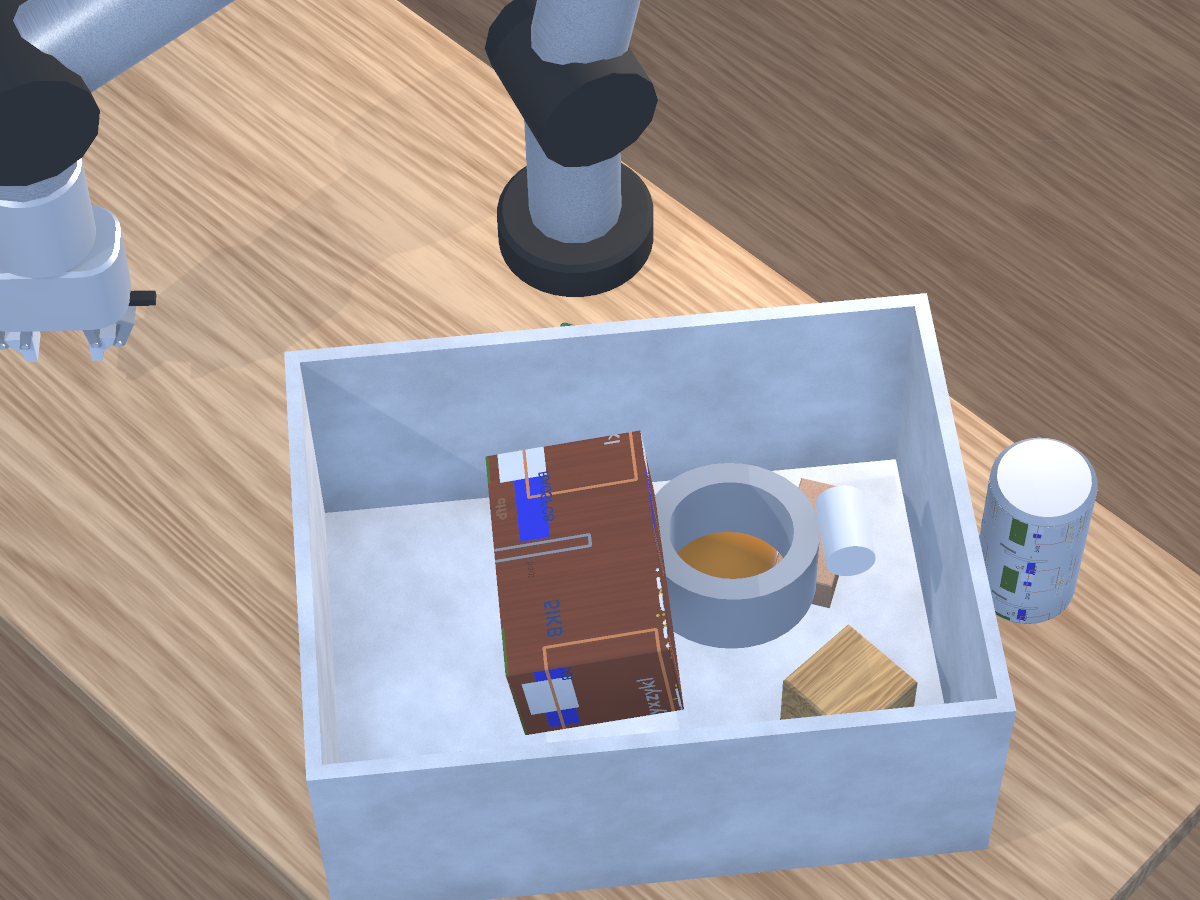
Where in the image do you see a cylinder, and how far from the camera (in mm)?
(845, 531), 1724 mm

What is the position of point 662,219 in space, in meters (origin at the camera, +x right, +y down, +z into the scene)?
(0.044, -0.164, 2.051)

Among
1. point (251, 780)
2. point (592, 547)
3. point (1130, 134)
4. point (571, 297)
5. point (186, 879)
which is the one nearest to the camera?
point (592, 547)

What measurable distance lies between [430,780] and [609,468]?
0.216m

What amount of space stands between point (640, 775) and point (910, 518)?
0.336 metres

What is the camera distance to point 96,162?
2.089 metres

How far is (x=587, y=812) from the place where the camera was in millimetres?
1670

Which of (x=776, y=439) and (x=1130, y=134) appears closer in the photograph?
(x=776, y=439)

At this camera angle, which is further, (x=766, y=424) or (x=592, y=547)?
(x=766, y=424)

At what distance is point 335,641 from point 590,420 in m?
0.217

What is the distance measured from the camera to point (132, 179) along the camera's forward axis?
6.821ft

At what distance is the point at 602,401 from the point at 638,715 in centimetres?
25.2

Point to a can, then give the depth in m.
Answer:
(1036, 527), 1.759 m

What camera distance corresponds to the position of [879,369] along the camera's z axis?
184.0cm

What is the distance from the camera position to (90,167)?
208.6 cm

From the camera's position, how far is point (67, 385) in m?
1.974

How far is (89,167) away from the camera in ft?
6.844

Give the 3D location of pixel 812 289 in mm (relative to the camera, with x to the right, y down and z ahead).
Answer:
(208, -157, 2822)

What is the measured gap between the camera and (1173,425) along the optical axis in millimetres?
2722
